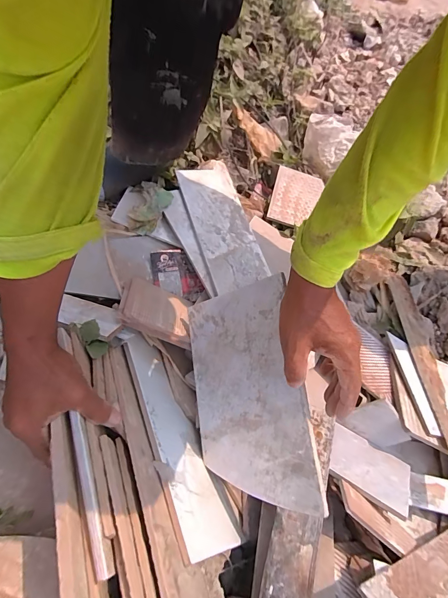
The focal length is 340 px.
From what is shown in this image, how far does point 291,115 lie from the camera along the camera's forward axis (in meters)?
0.917

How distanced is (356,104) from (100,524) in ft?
3.856

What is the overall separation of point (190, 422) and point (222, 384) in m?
0.082

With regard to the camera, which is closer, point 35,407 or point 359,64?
point 35,407

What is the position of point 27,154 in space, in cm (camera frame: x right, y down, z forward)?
(-13.7, -10.1, 24.2)

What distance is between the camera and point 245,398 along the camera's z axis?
418mm

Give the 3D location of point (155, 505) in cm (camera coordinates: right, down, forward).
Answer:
(-6.8, 20.6, 33.4)

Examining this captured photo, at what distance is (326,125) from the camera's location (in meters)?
0.804

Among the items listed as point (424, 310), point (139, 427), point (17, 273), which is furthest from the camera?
point (424, 310)

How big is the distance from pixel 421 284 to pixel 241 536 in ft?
1.851

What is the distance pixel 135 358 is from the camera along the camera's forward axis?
469 millimetres

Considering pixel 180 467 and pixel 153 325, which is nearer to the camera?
pixel 180 467

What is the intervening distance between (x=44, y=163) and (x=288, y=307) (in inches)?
9.24

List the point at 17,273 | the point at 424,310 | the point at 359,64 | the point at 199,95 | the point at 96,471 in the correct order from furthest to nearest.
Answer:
the point at 359,64
the point at 424,310
the point at 199,95
the point at 96,471
the point at 17,273

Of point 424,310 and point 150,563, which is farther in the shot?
point 424,310

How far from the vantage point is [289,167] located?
83.1 centimetres

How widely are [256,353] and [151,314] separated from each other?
0.171m

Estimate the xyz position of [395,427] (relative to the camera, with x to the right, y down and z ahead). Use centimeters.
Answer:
(25.1, 18.8, 48.5)

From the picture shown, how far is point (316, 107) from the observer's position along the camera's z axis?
0.923m

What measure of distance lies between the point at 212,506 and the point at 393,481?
0.247 metres

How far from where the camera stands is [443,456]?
20.64 inches

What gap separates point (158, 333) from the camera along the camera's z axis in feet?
1.569

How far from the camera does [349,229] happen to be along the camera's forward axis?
0.301 m
